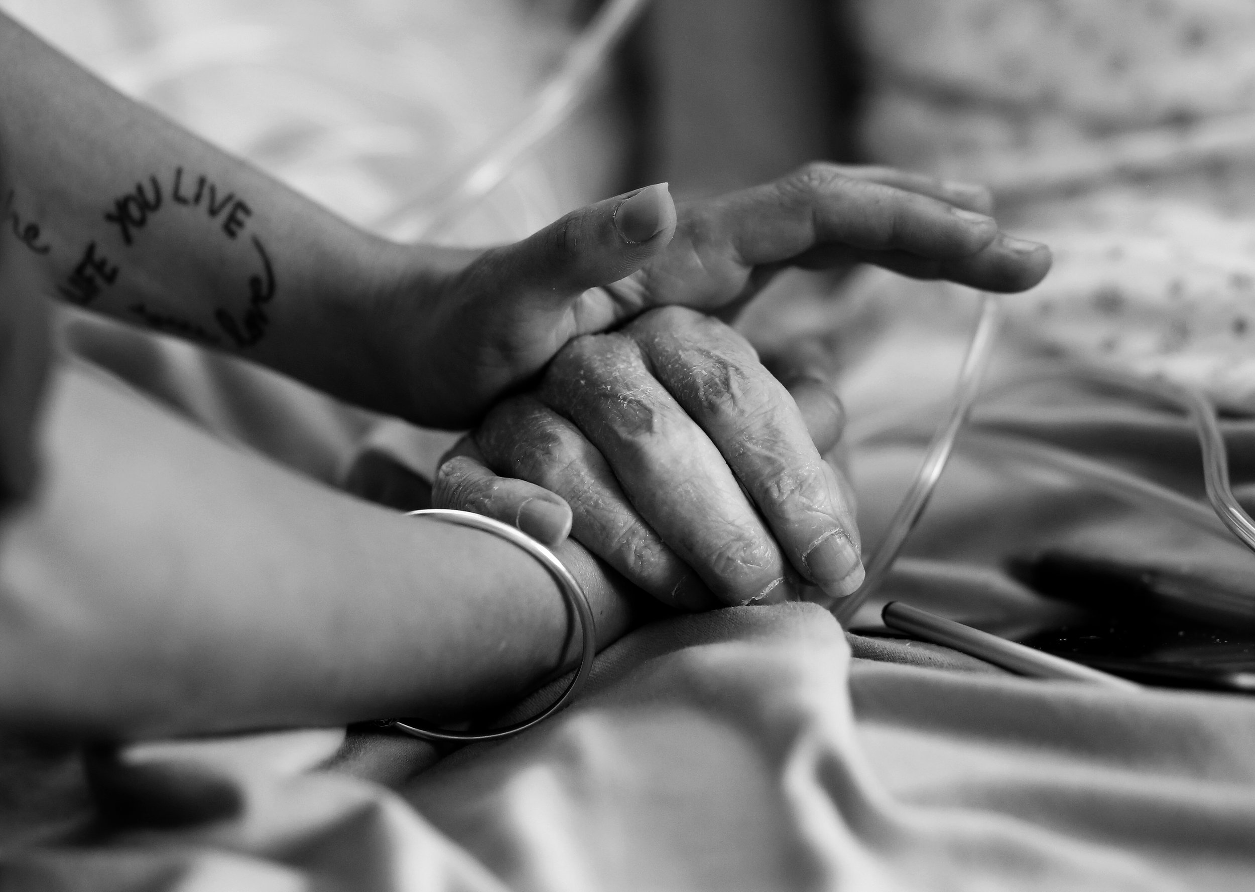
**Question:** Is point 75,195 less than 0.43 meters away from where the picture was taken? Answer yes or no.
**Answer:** no

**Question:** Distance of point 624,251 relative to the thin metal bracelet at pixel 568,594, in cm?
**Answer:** 10.1 centimeters

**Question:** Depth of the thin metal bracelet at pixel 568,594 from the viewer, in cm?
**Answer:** It's about 48.1 centimeters away.

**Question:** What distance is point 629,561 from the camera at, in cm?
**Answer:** I'd estimate 49.4 centimeters.

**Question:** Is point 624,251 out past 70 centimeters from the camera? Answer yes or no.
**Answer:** no

